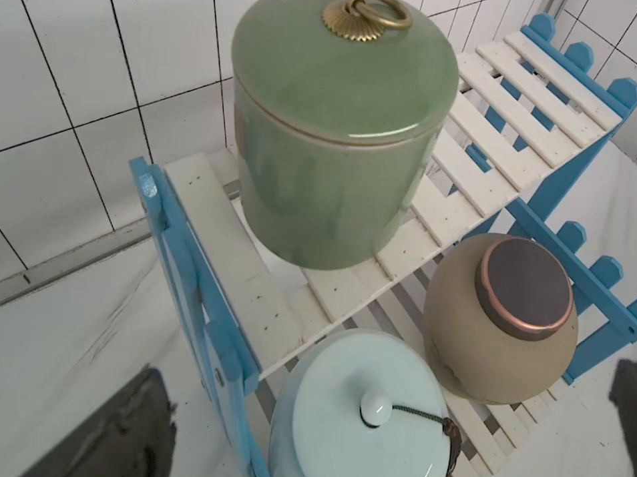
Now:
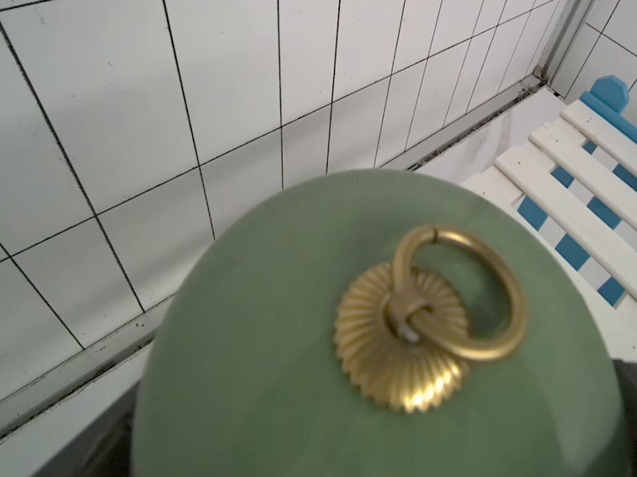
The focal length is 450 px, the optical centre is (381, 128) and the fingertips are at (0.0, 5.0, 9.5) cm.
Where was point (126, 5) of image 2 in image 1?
out of view
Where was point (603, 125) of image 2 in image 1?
[533, 47]
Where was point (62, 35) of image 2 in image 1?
out of view
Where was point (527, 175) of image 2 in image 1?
[470, 71]
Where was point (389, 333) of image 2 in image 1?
[347, 13]
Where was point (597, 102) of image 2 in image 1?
[531, 32]
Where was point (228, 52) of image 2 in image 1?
out of view
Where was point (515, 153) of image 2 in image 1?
[463, 58]
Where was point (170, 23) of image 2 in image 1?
out of view
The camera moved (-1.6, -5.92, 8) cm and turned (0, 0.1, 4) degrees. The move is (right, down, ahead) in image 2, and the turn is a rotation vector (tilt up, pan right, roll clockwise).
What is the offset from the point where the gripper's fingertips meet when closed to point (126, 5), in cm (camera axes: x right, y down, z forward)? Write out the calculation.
Match in image 1: out of view, so can't triangulate
Depth by eye ≈ 23.7 cm
Right of the camera ≈ -13.5 cm
Down from the camera ≈ -6.1 cm
From the fingertips = (right, down, depth) − fingertips = (-13.5, -6.1, 23.7) − (0.0, 5.0, 9.5) = (-13.5, -11.1, 14.2) cm
Between the fingers? no
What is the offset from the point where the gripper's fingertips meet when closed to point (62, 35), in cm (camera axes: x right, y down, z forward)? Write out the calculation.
Match in image 1: out of view, so can't triangulate
Depth by eye ≈ 22.6 cm
Right of the camera ≈ -16.1 cm
Down from the camera ≈ -4.4 cm
From the fingertips = (right, down, depth) − fingertips = (-16.1, -4.4, 22.6) − (0.0, 5.0, 9.5) = (-16.1, -9.4, 13.1) cm
Between the fingers? no
